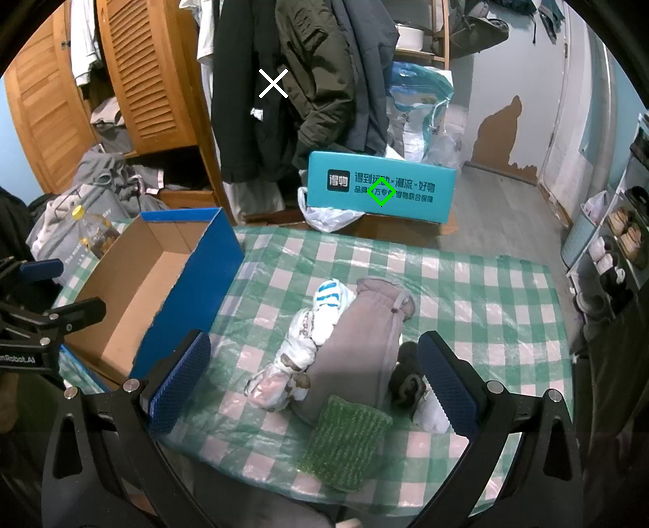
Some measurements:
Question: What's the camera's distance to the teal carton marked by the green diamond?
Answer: The teal carton marked by the green diamond sits about 54.1 cm away.

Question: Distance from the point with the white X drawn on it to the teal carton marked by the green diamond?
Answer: Around 38.6 cm, point to point.

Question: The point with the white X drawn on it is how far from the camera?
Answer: I'd estimate 50.6 cm.

